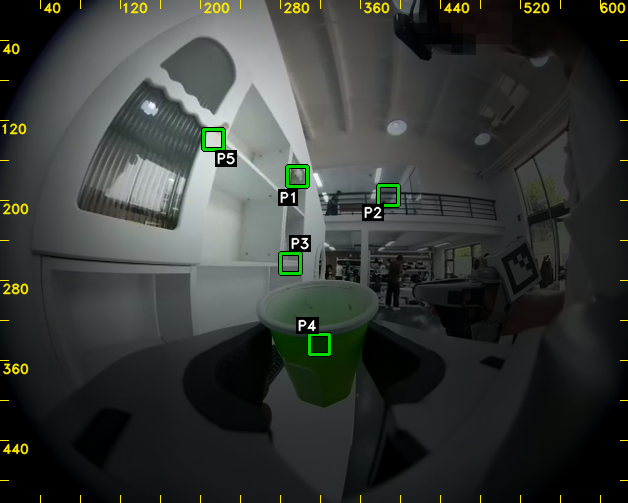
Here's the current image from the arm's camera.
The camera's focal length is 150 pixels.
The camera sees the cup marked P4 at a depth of 6.2 cm.
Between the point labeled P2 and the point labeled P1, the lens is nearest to the point labeled P1.
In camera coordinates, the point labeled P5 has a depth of 25.4 cm.
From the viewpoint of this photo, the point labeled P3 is 75.3 cm away.
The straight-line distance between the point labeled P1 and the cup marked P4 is 93.5 cm.
